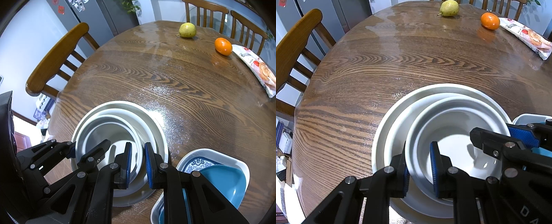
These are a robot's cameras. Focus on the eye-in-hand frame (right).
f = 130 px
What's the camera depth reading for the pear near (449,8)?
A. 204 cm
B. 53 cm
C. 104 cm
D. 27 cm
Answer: D.
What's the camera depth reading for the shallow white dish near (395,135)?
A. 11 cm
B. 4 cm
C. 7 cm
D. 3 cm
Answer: A.
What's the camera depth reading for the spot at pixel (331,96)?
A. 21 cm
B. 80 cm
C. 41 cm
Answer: A.
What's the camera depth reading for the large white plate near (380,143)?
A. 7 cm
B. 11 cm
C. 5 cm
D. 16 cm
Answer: B.
